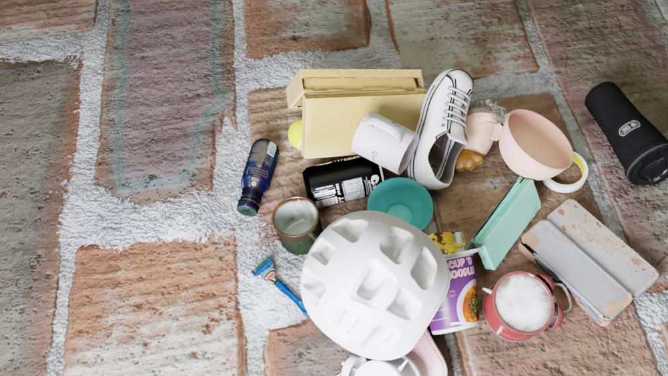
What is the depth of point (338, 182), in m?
1.132
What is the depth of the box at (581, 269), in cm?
110.4
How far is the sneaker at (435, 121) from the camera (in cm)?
116.2
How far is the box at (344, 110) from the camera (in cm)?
119.5
